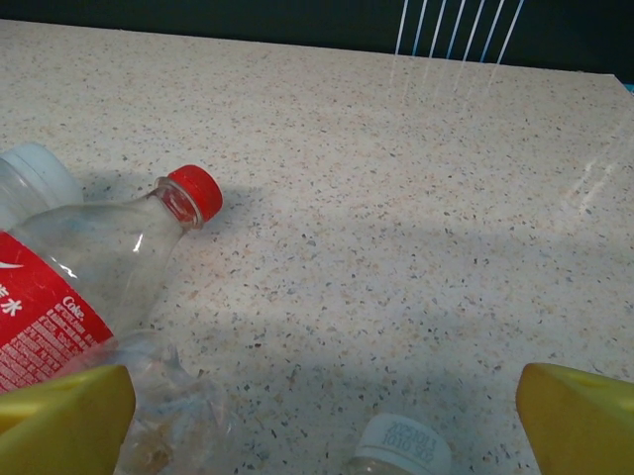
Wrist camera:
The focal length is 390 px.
| closer one (the white-capped bottle near (401, 445), pixel (81, 143)) | white-capped bottle near (401, 445) |
| pixel (112, 220) camera range (inches) | 7 |
| nearer of pixel (455, 232) and the red-labelled bottle near (90, 278) | red-labelled bottle near (90, 278) |
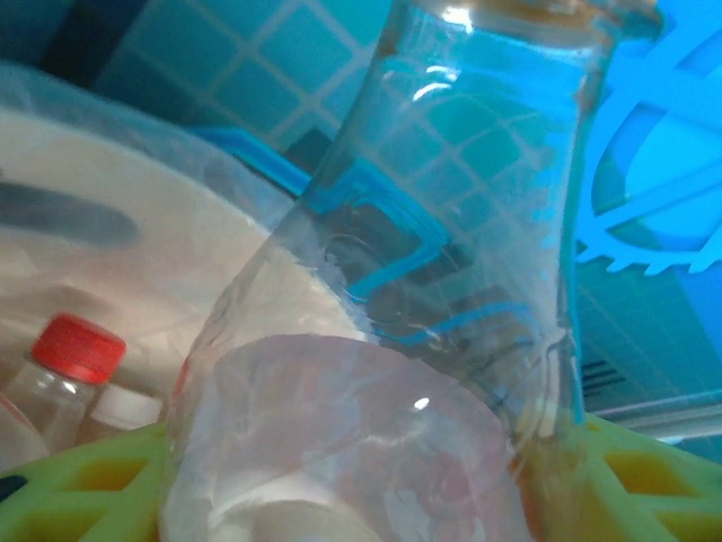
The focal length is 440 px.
| closer one (the red-capped bottle near (77, 350), pixel (343, 35)) | red-capped bottle near (77, 350) |
| pixel (77, 25) camera range (inches) | 7 |
| nearer of pixel (718, 186) and pixel (690, 416) | pixel (718, 186) |
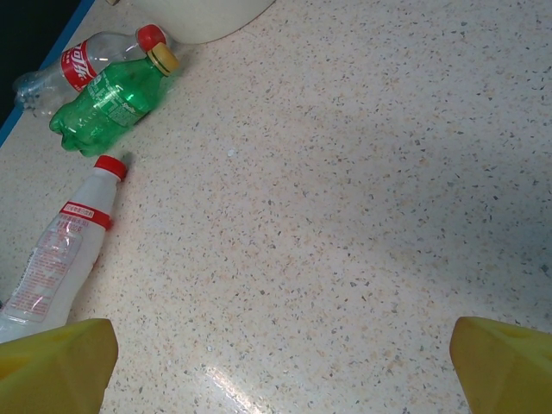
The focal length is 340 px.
| closer one (pixel (373, 105), the small red-labelled bottle near (82, 61)) | pixel (373, 105) |
| pixel (379, 316) camera range (inches) | 9 |
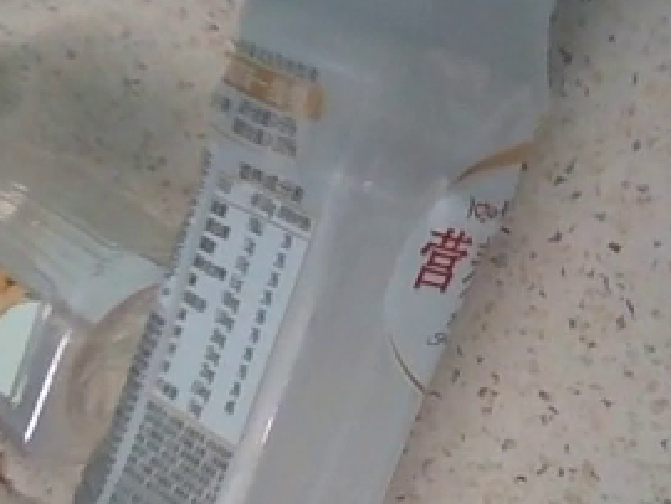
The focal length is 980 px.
| closer one (pixel (262, 145), pixel (605, 31)) | pixel (262, 145) |
| pixel (75, 477) camera range (inches) | 12 |
